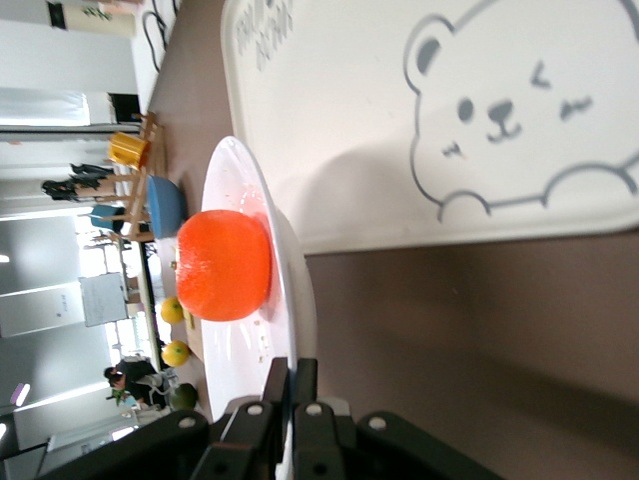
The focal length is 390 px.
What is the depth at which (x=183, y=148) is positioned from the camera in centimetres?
71.9

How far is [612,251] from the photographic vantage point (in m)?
0.136

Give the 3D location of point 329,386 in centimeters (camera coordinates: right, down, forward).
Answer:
(0.7, 12.6, 33.6)

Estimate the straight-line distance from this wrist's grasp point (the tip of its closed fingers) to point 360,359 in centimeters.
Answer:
13.3

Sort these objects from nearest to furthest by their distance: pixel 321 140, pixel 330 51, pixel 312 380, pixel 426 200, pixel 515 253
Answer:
1. pixel 312 380
2. pixel 515 253
3. pixel 426 200
4. pixel 330 51
5. pixel 321 140

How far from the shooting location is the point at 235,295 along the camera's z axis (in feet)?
0.725

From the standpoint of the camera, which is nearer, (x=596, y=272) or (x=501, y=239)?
(x=596, y=272)

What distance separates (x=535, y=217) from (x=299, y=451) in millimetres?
126

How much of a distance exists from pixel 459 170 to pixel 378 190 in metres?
0.063

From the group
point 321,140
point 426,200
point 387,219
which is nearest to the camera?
point 426,200

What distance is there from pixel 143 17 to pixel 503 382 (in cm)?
102.9

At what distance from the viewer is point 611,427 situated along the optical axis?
0.473ft

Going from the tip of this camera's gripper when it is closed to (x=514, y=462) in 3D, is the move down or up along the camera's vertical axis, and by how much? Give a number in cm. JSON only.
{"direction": "down", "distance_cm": 4.6}

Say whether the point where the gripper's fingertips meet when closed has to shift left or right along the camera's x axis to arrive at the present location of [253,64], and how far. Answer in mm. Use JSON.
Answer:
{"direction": "left", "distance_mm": 58}

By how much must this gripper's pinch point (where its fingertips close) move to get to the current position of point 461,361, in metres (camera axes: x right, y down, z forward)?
(0.085, 0.004, 0.040)

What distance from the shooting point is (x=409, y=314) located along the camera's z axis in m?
0.234

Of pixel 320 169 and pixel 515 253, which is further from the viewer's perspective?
pixel 320 169

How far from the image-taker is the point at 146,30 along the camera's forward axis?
0.890 metres

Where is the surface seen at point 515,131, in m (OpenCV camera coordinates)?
(0.080, -0.045, 0.158)

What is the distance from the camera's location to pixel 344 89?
258 mm

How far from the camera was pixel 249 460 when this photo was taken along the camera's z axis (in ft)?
0.291

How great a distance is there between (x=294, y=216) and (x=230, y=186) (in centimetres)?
9.7

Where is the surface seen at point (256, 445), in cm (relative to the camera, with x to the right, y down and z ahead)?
(-1.7, 5.2, 9.8)

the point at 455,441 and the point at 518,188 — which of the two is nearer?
the point at 518,188

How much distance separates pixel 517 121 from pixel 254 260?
0.148m

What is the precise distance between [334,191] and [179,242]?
11.6 cm

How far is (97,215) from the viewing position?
989mm
